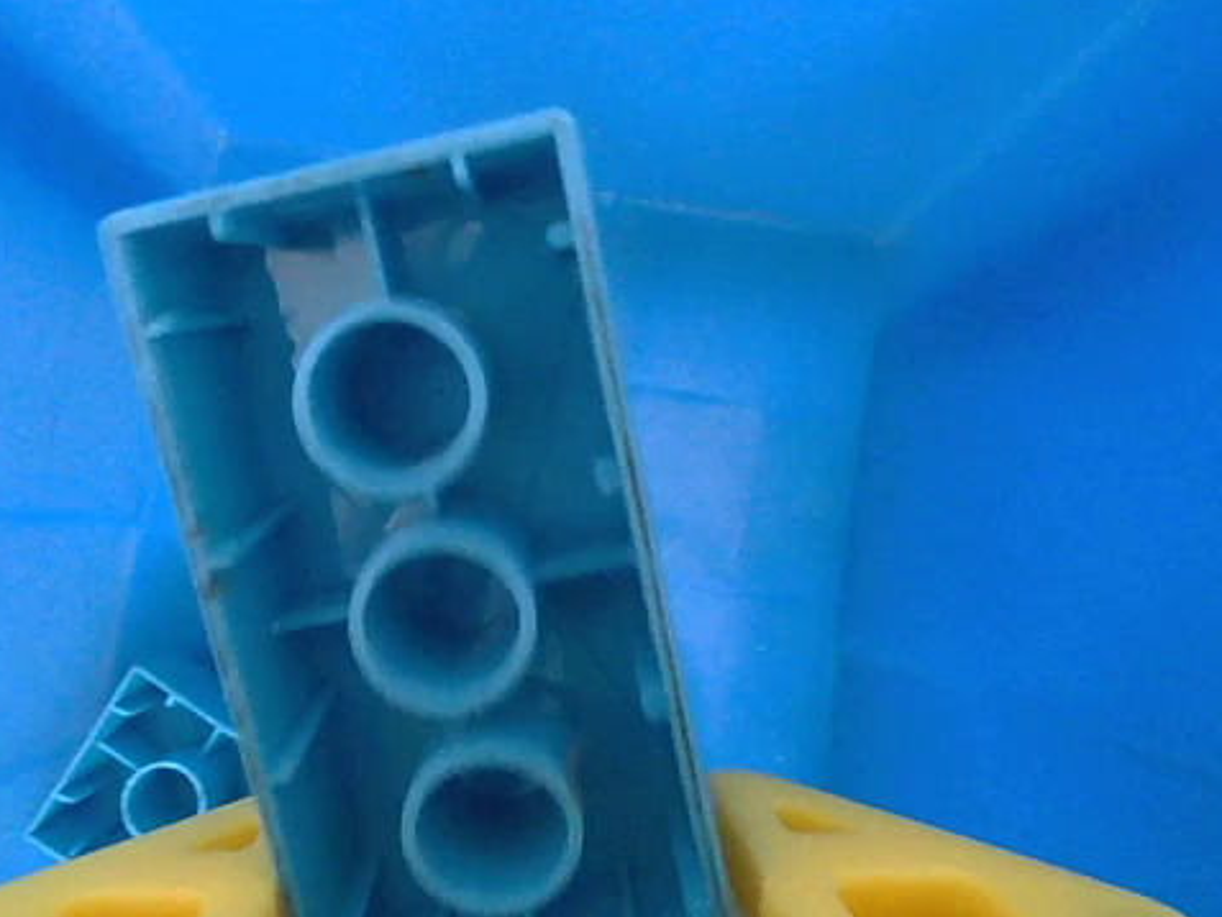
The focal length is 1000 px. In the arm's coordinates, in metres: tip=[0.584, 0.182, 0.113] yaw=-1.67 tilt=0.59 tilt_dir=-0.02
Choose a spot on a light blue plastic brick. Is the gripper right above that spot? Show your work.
Light blue plastic brick: pixel (429, 600)
Where the gripper would land: (519, 825)
Offset right in the picture ≈ -0.006 m
Offset up in the picture ≈ 0.021 m
Picture right, in the arm's axes = (cos(yaw), sin(yaw)) = (cos(-1.67), sin(-1.67)) = (-0.099, -0.995)
Picture up, in the arm's axes = (-sin(yaw), cos(yaw)) = (0.995, -0.099)
Move = offset right · picture right + offset up · picture up = -0.006 · (-0.099, -0.995) + 0.021 · (0.995, -0.099) = (0.021, 0.004) m
New position = tip + move = (0.584, 0.182) + (0.021, 0.004) = (0.605, 0.186) m
Length of the move = √(0.021² + 0.004²) = 0.021 m
Lined up (within 0.02 m)? 0.021 ≥ 0.02, so no
